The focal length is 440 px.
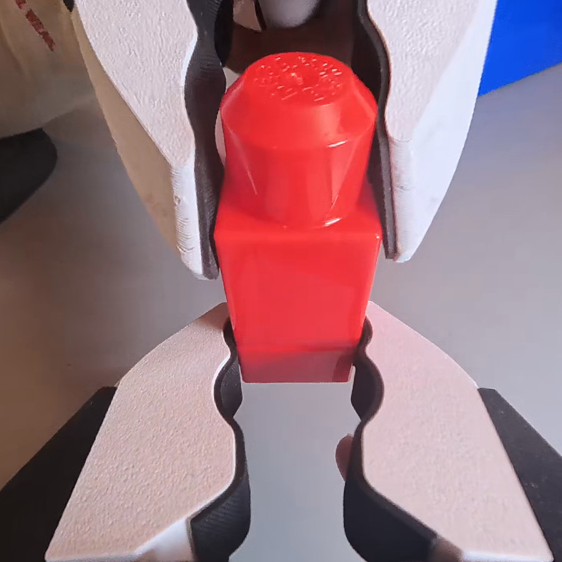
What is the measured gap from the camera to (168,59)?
0.286 ft

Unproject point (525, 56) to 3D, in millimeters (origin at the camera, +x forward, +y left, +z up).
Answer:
(344, -181, 161)

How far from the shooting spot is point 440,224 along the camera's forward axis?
0.277 meters

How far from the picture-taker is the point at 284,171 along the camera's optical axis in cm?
7.5

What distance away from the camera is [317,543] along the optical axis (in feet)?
0.556

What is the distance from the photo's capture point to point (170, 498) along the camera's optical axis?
0.067m

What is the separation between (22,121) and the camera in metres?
0.285

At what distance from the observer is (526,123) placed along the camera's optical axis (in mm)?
334

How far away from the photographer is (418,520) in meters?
0.062

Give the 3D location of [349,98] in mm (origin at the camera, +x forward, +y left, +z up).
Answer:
(75, -11, 28)

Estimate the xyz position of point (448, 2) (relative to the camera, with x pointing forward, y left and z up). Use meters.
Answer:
(0.084, -0.030, 0.048)

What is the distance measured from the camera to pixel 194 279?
26.2cm
